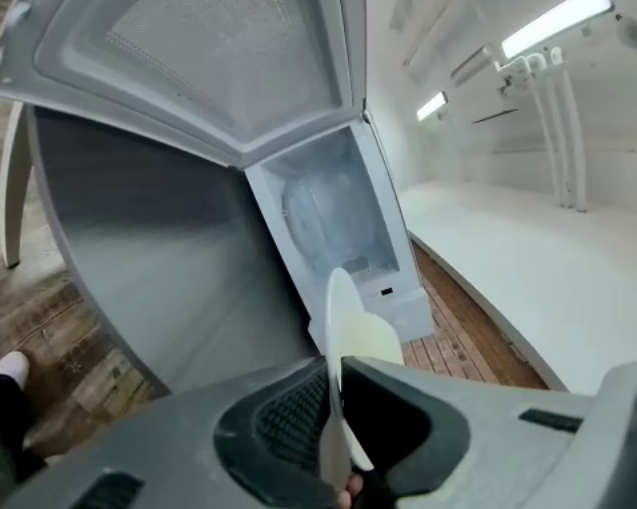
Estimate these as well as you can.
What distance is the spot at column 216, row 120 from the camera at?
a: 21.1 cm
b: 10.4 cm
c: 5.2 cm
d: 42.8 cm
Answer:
a
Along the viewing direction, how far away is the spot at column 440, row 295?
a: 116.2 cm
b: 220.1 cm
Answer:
a
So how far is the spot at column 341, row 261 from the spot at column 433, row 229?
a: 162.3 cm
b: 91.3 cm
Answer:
a
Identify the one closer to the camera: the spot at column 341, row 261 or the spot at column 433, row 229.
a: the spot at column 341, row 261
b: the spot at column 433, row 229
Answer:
a
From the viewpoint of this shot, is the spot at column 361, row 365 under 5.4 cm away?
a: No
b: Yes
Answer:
a
